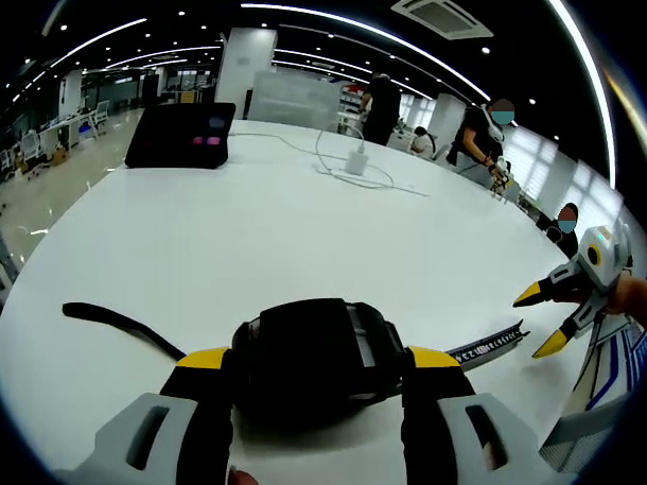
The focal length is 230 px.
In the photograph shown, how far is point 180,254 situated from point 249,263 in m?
0.075

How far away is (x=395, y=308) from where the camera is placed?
0.210 m

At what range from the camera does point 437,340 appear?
0.185 meters

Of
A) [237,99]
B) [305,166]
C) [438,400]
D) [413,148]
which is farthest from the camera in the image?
[237,99]

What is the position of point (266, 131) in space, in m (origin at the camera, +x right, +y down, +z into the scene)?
(-0.206, -0.405, 0.731)

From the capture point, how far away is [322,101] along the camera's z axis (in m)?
0.964

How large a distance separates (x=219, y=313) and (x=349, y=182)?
1.235 ft

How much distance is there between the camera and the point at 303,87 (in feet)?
2.961

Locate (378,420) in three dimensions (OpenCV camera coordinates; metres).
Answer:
(0.038, 0.124, 0.117)

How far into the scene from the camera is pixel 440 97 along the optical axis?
458.3cm

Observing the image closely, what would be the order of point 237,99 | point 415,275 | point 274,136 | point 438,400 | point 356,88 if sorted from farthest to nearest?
1. point 356,88
2. point 237,99
3. point 274,136
4. point 415,275
5. point 438,400

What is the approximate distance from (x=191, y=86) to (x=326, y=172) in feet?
17.575

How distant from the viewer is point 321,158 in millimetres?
557

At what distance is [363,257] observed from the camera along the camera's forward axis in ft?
0.868

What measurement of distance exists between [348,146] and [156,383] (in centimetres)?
84.7

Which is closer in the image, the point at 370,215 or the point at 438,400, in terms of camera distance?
the point at 438,400

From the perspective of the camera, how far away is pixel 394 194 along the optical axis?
473 mm

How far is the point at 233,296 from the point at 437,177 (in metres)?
0.898

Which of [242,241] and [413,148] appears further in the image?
[413,148]

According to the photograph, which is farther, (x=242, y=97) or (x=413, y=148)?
(x=242, y=97)

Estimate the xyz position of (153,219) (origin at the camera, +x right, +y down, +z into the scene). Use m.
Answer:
(-0.214, -0.031, 0.224)

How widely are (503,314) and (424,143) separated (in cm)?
333.6

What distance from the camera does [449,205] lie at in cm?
54.7
